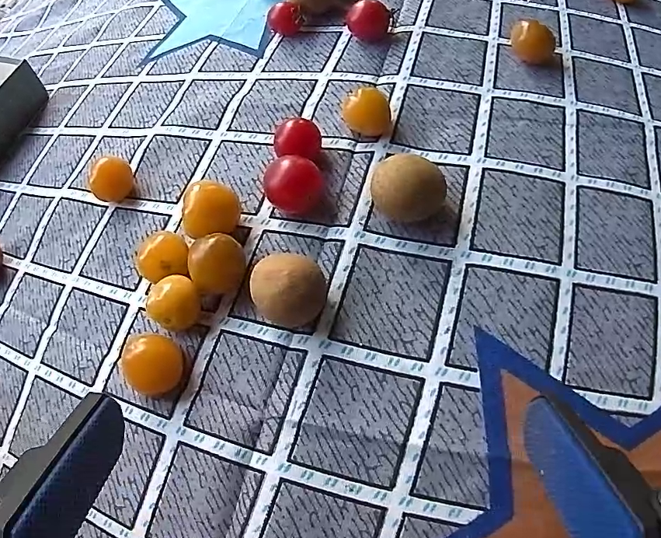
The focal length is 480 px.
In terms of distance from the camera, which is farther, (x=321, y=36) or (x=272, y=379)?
(x=321, y=36)

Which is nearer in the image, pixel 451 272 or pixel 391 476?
pixel 391 476

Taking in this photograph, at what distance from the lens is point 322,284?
157 mm

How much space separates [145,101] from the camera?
24.2 cm

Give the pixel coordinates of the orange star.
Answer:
(551,520)

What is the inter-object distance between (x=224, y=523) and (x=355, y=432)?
0.052m

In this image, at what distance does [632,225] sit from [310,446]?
0.469ft

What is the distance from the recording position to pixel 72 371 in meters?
0.171

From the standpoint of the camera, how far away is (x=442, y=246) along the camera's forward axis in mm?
169

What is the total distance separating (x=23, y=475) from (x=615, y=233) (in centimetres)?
19.4

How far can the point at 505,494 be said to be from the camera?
0.126 metres

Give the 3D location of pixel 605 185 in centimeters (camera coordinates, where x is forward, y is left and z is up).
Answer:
(16.7, -11.1, 3.3)

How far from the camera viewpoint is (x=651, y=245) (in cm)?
15.2

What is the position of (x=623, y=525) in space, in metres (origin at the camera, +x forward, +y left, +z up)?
(0.062, -0.050, -0.044)

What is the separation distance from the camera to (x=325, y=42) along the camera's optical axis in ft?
0.779

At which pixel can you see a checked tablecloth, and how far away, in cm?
(645,213), 15.8 cm

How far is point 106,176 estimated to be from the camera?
0.198 metres

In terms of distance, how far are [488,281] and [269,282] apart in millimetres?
74

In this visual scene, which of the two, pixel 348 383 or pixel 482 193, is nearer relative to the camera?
pixel 348 383
